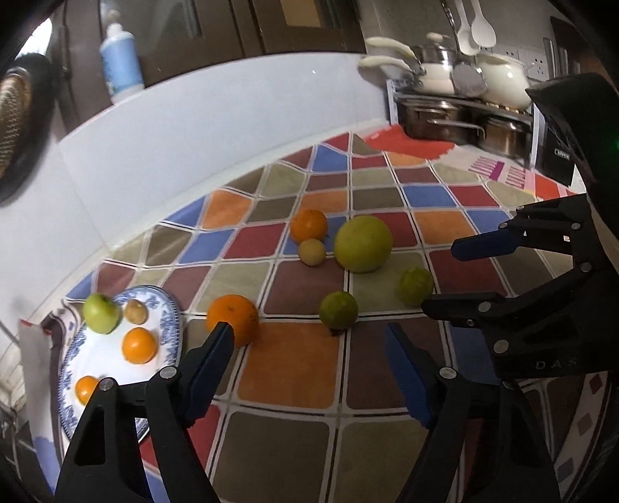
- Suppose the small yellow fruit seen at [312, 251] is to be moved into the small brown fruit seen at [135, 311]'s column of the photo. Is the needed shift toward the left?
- yes
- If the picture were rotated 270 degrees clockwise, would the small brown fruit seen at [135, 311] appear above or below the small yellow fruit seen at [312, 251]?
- below
